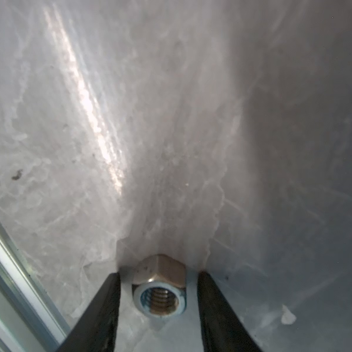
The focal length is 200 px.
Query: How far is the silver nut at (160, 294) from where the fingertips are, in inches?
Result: 0.2
